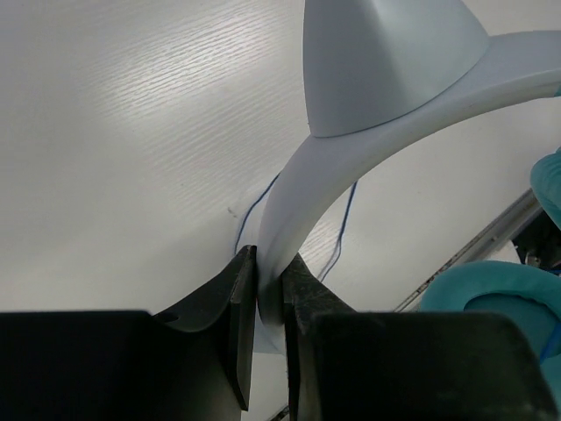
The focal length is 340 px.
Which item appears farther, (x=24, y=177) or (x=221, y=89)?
(x=221, y=89)

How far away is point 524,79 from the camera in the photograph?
76mm

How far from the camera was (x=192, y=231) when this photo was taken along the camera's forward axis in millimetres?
287

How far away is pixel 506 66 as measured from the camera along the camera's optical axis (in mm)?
78

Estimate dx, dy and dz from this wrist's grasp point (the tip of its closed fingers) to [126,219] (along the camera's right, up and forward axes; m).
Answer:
(-0.116, 0.013, 0.117)

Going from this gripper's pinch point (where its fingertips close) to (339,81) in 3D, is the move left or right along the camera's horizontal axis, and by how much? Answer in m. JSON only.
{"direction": "right", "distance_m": 0.020}

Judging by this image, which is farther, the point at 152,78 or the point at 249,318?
the point at 152,78

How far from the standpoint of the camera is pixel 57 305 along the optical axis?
0.251 meters

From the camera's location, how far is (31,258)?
0.799ft

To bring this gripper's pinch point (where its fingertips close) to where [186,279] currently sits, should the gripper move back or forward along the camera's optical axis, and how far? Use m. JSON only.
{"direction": "forward", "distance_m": 0.137}

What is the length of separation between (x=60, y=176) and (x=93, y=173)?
2.2 cm

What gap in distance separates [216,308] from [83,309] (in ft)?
0.749

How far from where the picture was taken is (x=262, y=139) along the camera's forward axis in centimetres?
30.6

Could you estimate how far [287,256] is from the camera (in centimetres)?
10.8

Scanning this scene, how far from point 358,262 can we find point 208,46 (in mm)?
246

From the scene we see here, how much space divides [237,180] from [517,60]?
0.241 m

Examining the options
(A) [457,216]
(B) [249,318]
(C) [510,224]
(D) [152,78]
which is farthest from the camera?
(C) [510,224]

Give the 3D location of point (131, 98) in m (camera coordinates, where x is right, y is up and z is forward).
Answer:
(-0.117, 0.090, 0.264)

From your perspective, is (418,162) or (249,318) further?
(418,162)

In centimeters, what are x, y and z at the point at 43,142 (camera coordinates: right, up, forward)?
(-17.1, 5.2, 24.3)

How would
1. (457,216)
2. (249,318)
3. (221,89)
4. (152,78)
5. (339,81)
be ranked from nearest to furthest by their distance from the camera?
(339,81)
(249,318)
(152,78)
(221,89)
(457,216)

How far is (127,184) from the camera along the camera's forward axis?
0.871 ft

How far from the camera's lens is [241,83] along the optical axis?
297mm

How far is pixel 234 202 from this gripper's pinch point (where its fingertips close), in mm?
157

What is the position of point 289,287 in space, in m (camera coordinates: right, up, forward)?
(0.002, -0.020, 0.097)

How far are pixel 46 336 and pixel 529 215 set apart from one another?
54.3 cm

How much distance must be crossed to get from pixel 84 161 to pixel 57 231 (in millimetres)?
55
